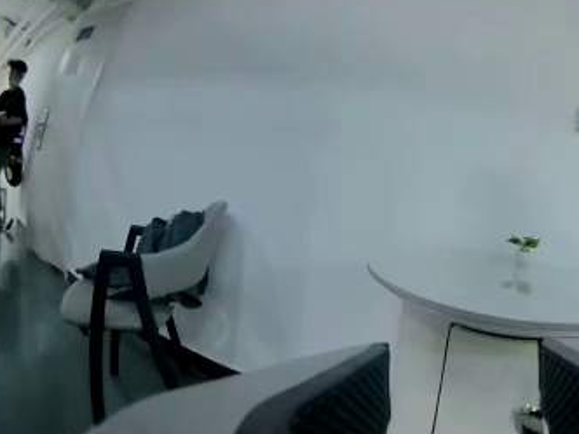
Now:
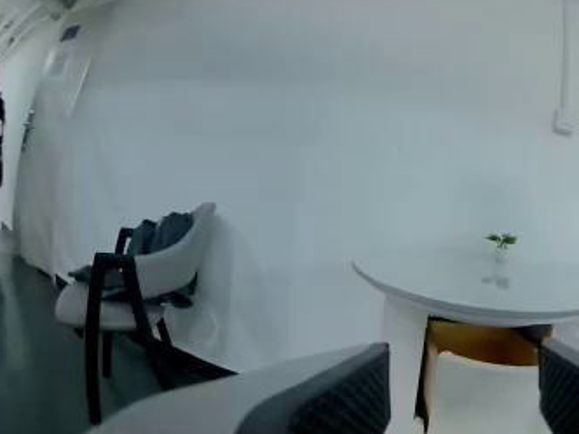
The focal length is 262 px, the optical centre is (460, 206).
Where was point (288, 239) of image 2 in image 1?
[301, 239]
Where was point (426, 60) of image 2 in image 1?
[443, 57]
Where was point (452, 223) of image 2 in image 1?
[470, 226]
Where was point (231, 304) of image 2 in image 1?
[241, 304]
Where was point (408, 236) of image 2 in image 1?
[424, 238]
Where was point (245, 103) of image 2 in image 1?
[259, 101]
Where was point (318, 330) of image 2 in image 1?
[329, 333]
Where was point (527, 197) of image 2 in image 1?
[548, 199]
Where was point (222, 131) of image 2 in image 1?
[236, 129]
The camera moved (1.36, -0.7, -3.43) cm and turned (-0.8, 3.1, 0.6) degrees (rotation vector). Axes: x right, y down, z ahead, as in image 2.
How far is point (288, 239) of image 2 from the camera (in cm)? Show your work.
Match in image 1: (301, 239)
Lens distortion: too large to triangulate
Depth ≈ 84.2 cm
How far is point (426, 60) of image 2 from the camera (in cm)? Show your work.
Match in image 1: (443, 57)
Lens distortion: too large to triangulate
Depth ≈ 94.4 cm
